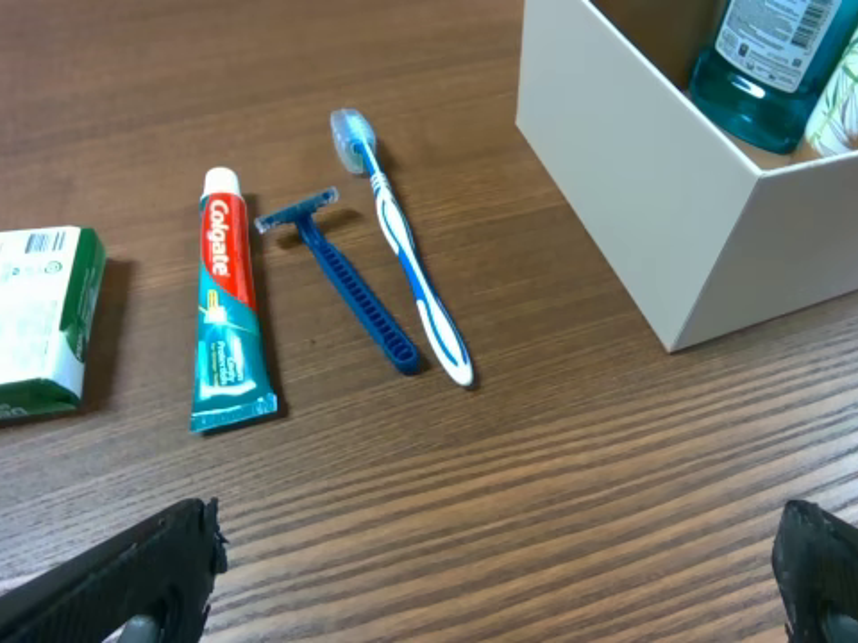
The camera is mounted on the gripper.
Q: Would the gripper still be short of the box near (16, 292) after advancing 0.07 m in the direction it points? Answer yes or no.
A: Yes
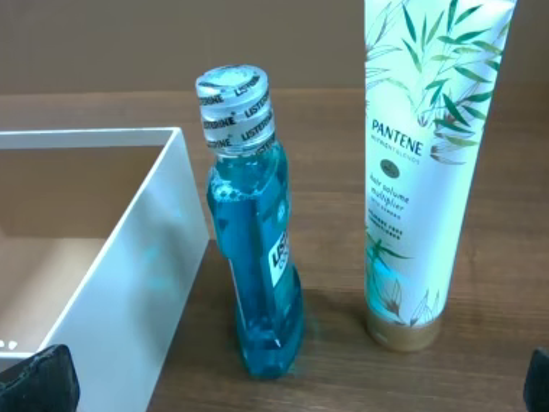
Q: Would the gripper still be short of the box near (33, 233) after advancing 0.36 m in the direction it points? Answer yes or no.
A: No
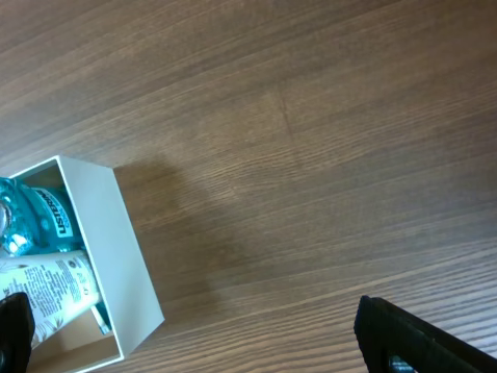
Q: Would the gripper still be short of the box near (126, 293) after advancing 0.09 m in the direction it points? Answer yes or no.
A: Yes
